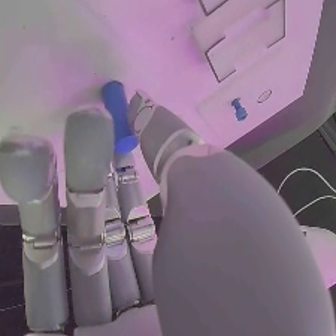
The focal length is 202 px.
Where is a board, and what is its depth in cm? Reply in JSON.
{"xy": [36, 21], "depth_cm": 7.9}
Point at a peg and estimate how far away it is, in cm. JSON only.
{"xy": [118, 114], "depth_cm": 12.3}
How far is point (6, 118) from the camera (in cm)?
11.4
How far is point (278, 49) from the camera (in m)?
0.18
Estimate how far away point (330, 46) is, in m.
0.21
